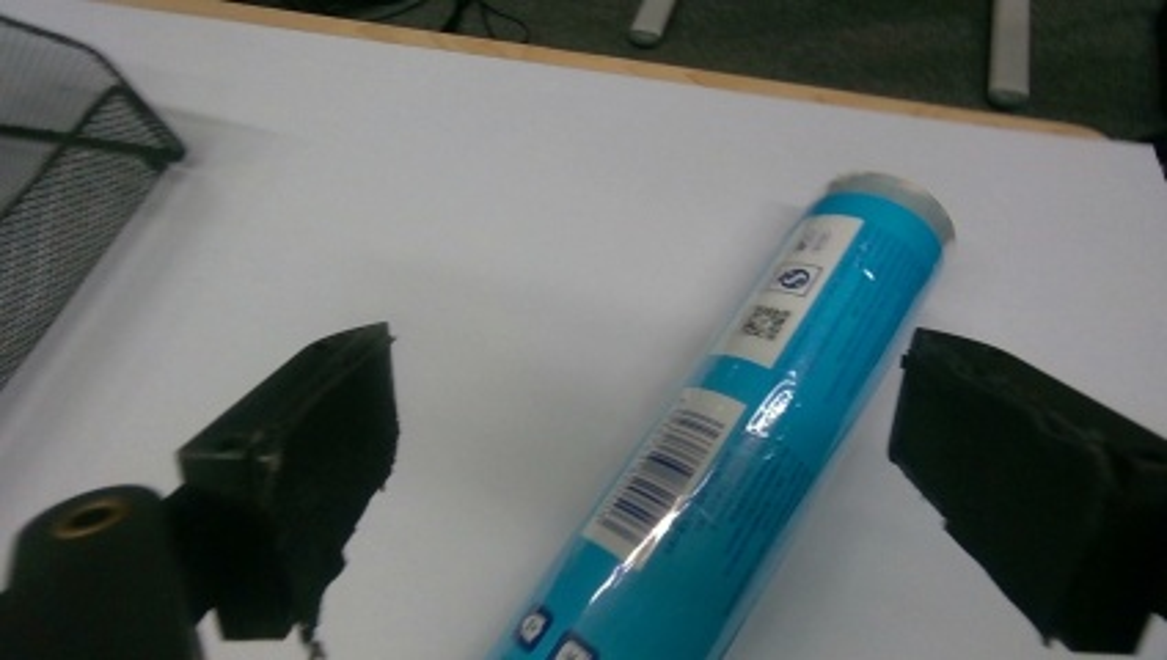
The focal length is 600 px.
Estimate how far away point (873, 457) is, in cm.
24.0
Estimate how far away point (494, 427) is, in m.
0.253
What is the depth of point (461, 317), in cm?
27.9
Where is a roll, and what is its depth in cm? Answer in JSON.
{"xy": [744, 427], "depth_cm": 18.8}
